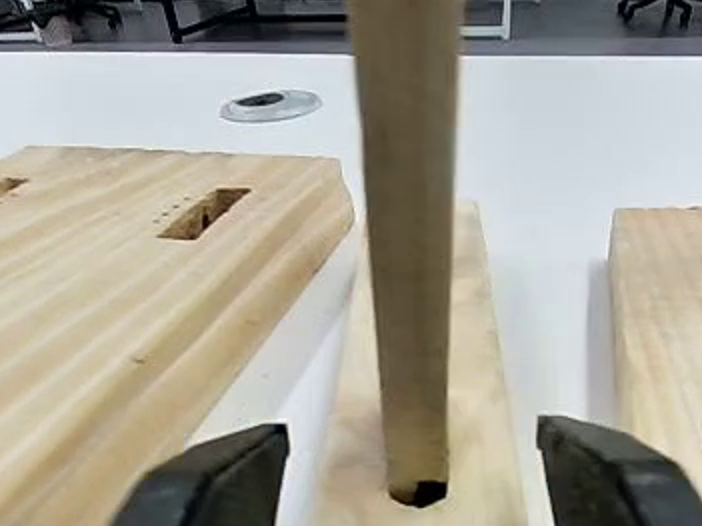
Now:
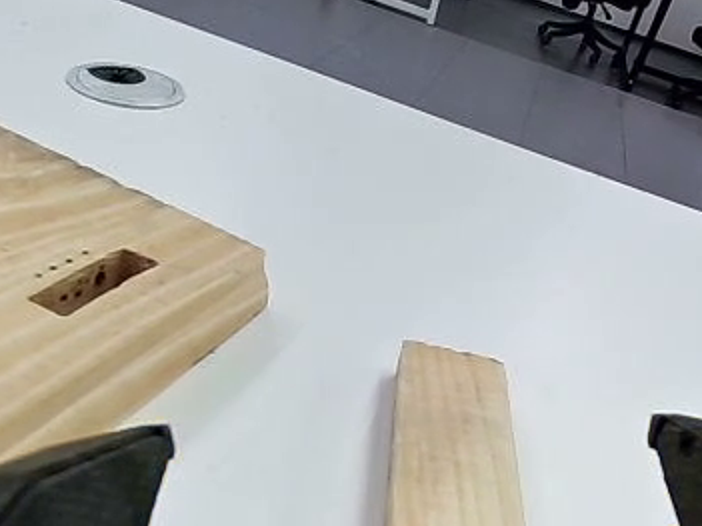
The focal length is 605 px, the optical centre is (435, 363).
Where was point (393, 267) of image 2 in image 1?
[567, 176]
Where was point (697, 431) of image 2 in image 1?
on the gripper
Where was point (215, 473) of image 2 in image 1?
hidden
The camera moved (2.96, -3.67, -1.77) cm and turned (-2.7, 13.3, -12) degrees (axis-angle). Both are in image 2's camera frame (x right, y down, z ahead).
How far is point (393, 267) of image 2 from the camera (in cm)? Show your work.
Match in image 1: (567, 176)
Lens distortion: small
Corrected for the turn = (567, 176) rotated by (2.7, -13.3, 12) degrees = (465, 167)
Disparity in y = 167 - 267 = -100 px
Pixels from centre = 167 - 363 = -196 px
Depth = (focal length * move down - pixels from centre * move ahead) / disparity = (605 * (-3.67) - (-196) * (-1.77)) / (-100) = (-2220.35 - 346.92) / (-100) = -2567.27 / (-100) = 25.7 cm
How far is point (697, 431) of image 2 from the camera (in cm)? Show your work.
Match in image 1: it moves with the camera, so can't triangulate
Estimated depth ~ 8.7 cm
